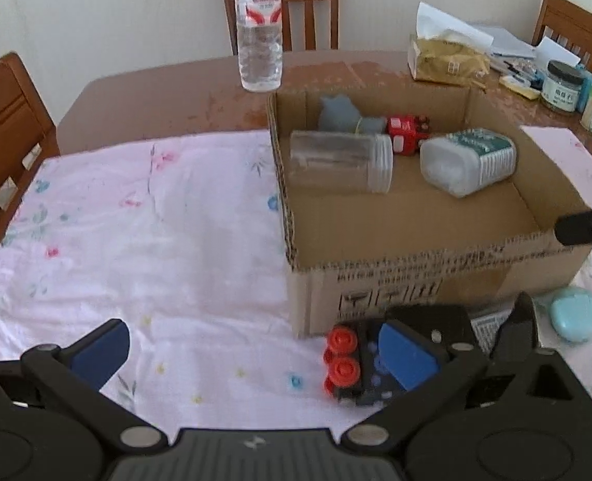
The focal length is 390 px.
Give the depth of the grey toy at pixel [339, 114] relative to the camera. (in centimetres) 37.2 cm or so.
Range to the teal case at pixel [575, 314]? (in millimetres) The depth is 247 mm.
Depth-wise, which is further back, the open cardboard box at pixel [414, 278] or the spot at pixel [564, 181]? The spot at pixel [564, 181] lies farther out.
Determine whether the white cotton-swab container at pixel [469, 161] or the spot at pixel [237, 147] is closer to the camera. The white cotton-swab container at pixel [469, 161], I think.
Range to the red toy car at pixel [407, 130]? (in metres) It's about 0.382 m away.
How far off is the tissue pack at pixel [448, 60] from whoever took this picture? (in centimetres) Its depth is about 53.5 cm.
